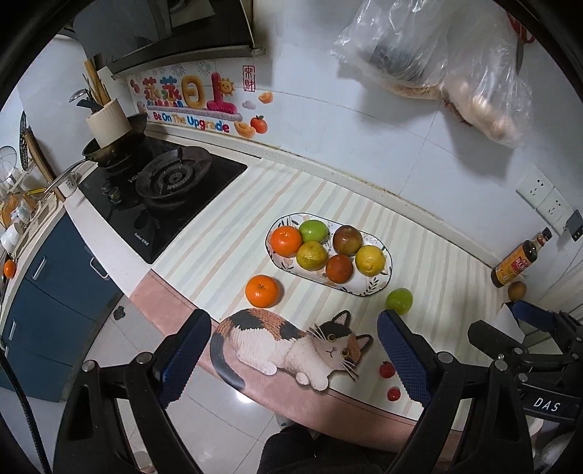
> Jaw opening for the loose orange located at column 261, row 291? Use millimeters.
About 68 mm, judging by the image.
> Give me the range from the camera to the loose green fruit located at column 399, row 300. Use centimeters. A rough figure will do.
39 cm from the camera.
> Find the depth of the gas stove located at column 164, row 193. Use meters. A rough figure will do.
The gas stove located at column 164, row 193 sits about 0.54 m away.
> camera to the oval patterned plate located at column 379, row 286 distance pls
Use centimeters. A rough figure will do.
43 cm, roughly.
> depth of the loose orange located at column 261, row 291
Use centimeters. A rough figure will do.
39 cm from the camera.
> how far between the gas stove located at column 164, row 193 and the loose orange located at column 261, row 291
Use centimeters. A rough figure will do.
41 cm
